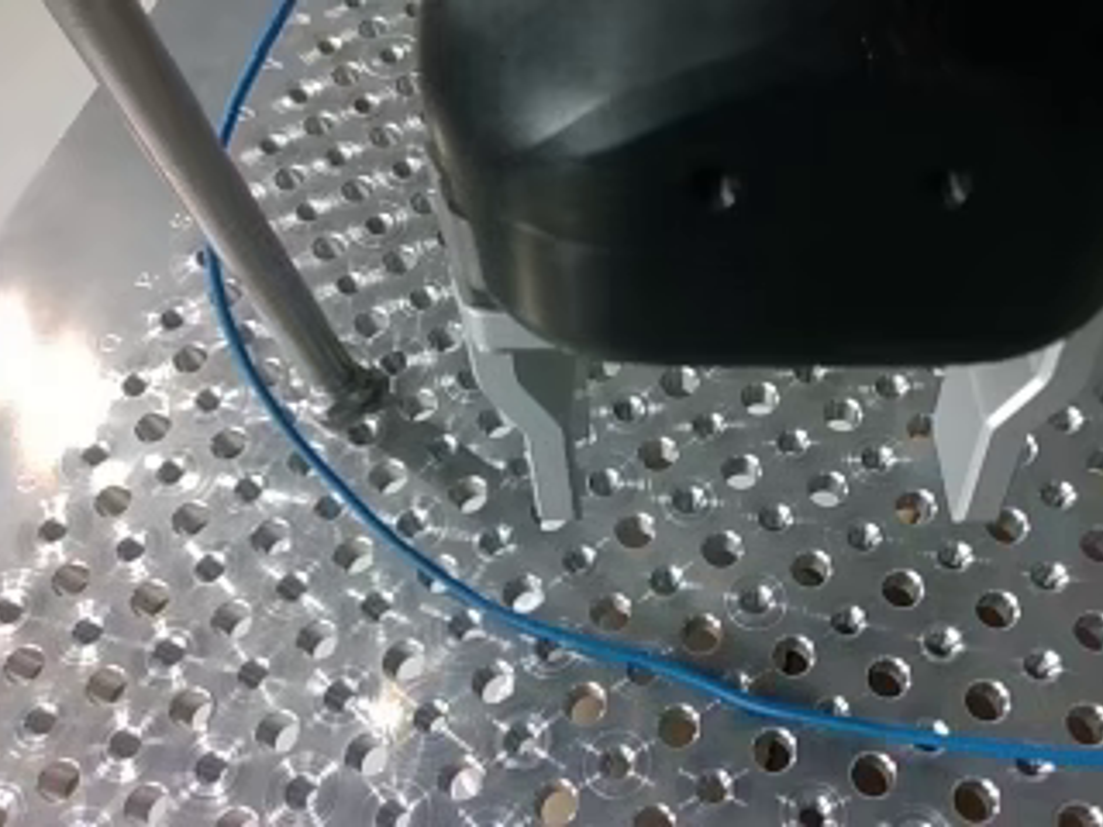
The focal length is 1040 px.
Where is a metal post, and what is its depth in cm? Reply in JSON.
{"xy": [118, 43], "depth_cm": 15.8}
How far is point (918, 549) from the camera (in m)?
0.23
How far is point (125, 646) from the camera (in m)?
0.23
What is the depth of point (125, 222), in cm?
28.4
